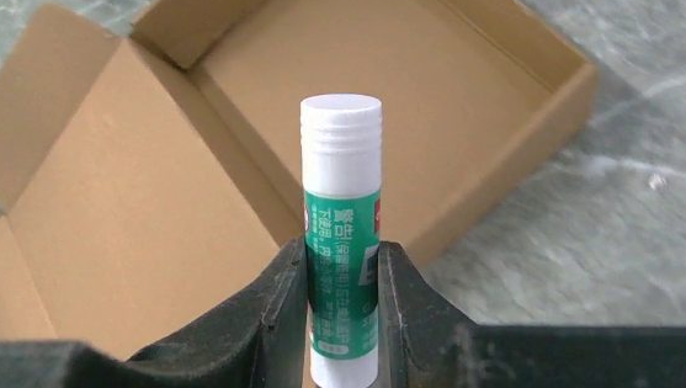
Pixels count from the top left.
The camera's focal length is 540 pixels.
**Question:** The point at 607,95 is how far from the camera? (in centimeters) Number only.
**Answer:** 31.8

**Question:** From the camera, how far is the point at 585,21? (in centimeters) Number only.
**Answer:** 33.8

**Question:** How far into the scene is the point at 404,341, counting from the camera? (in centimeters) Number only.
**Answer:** 7.9

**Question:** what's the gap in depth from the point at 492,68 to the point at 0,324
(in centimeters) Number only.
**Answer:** 6.9

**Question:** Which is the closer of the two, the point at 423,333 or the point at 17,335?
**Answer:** point at 423,333

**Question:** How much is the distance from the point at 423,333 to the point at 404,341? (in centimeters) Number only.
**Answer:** 0.4

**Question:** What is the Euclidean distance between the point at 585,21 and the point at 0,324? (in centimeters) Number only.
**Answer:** 47.3

